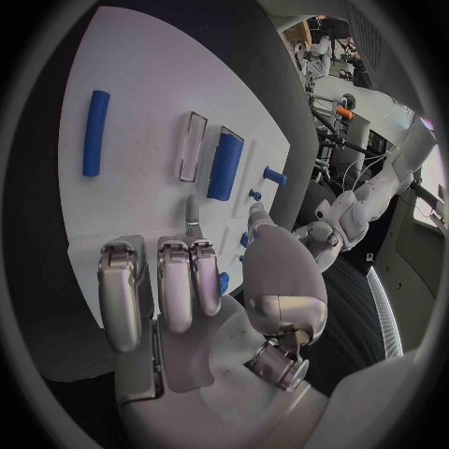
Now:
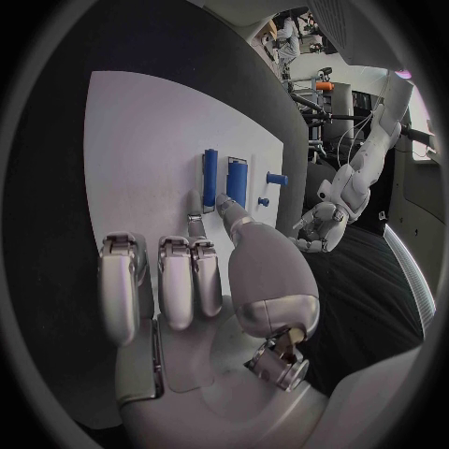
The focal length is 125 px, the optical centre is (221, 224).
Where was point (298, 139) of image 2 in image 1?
[307, 150]
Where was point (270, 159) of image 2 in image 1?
[273, 154]
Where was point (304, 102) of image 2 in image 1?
[321, 119]
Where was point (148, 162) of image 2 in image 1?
[130, 105]
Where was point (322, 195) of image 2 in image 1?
[319, 214]
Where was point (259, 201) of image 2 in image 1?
[251, 193]
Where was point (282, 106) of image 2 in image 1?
[298, 108]
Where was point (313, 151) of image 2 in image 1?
[318, 171]
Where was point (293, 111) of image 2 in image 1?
[308, 119]
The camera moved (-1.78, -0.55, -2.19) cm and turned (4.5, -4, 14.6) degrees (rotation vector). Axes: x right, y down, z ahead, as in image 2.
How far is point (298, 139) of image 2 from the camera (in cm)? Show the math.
Same point in image 1: (307, 150)
Lens distortion: too large to triangulate
Depth ≈ 41.8 cm
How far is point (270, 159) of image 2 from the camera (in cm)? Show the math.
Same point in image 1: (273, 154)
Lens distortion: too large to triangulate
Depth ≈ 25.5 cm
